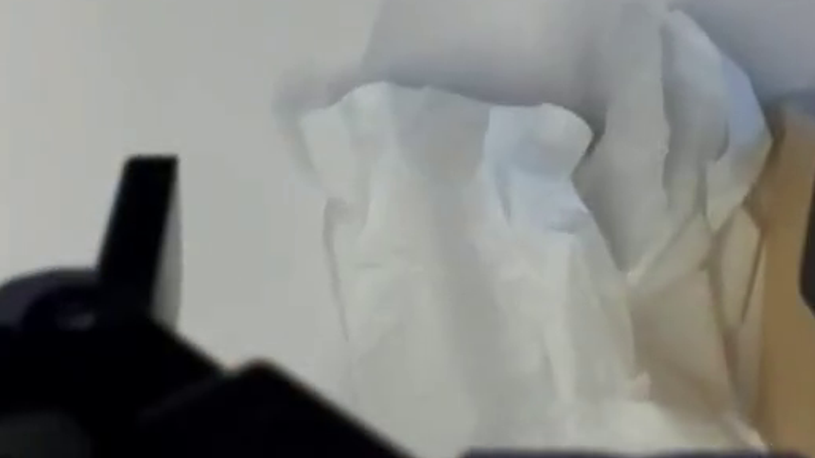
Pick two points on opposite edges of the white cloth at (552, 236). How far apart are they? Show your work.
Real size ≈ 15.9 cm
Opposite edges: (327, 248), (753, 226)
Size in pixels = √((753 - 327)² + (248 - 226)²) = 427 px
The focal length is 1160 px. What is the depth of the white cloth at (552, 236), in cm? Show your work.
Depth = focal length × real size / size in pixels = 1160 × 15.9 / 427 = 43.2 cm
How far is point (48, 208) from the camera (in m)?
0.480
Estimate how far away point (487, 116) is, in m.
0.427
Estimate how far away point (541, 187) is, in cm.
41.5
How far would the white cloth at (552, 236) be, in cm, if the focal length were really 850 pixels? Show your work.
Depth = focal length × real size / size in pixels = 850 × 15.9 / 427 = 31.7 cm
